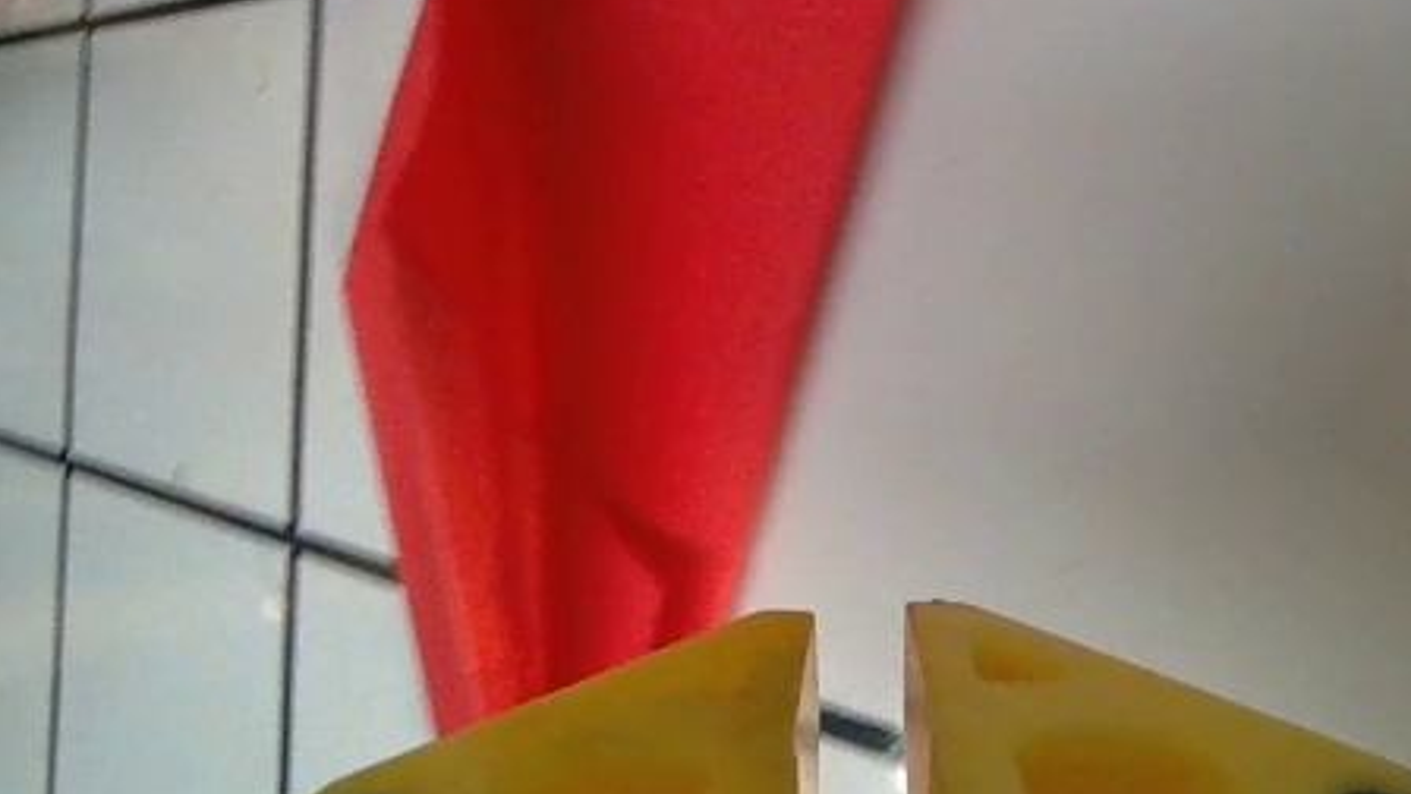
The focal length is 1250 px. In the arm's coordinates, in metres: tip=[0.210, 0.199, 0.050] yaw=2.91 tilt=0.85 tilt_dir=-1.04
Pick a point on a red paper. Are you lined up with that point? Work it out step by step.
Red paper: at (625, 130)
Going straight down, the gripper lands at: (1111, 586)
Offset right in the image ~ -0.066 m
Offset up in the image ~ 0.054 m
Image right, in the arm's axes = (cos(yaw), sin(yaw)) = (cos(2.91), sin(2.91)) = (-0.973, 0.230)
Image up, in the arm's axes = (-sin(yaw), cos(yaw)) = (-0.230, -0.973)
Move = offset right * image right + offset up * image up = -0.066 * (-0.973, 0.230) + 0.054 * (-0.230, -0.973) = (0.052, -0.068) m
Goal = tip + move = (0.210, 0.199) + (0.052, -0.068) = (0.262, 0.131) m
Distance to move = sqrt(0.052**2 + (-0.068)**2) = 0.086 m
Lined up (within 0.02 m)? 0.086 >= 0.02, so no
